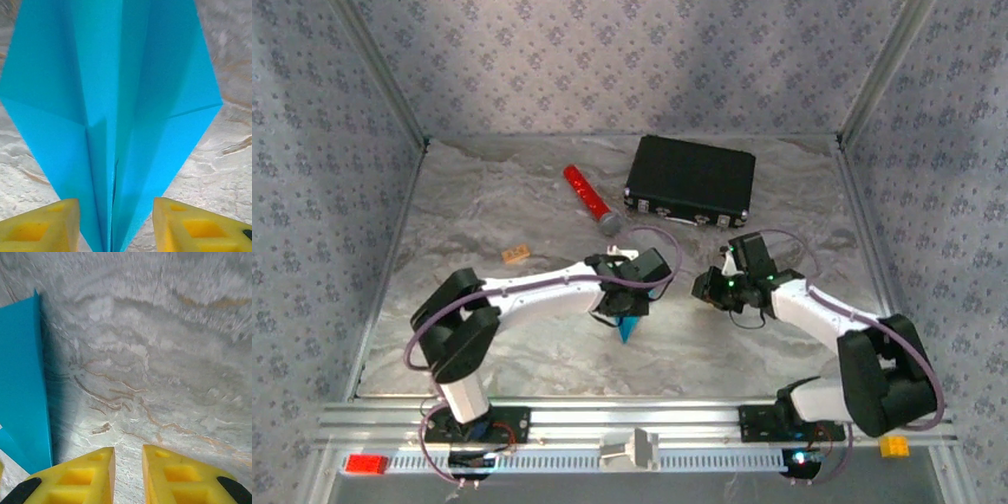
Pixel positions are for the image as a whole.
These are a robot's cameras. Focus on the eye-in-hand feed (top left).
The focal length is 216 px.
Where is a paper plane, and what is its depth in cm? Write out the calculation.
Location: (110, 106)
Edge pixels: (18, 128), (206, 128)
Size in pixels = 206 - 18 = 188 px
Physical size ≈ 9.8 cm
Distance from the camera = focal length · physical size / size in pixels = 216 · 9.8 / 188 = 11.3 cm
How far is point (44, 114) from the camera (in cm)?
11.2
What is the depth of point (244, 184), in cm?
14.8
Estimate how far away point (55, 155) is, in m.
0.118
